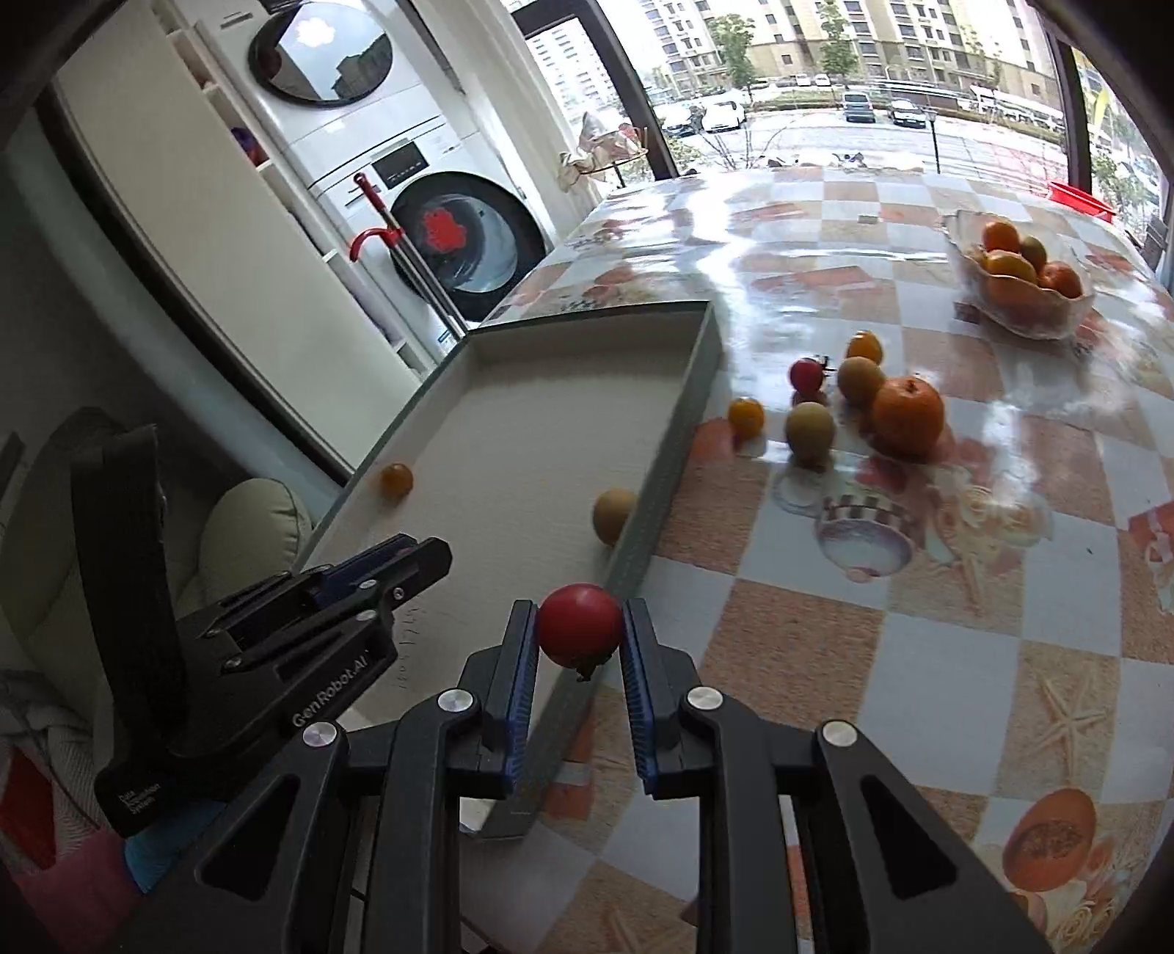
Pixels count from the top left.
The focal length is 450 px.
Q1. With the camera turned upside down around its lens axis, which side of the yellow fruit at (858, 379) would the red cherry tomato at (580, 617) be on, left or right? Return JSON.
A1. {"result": "right"}

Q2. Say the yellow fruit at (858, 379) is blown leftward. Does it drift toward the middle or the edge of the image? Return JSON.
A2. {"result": "the middle"}

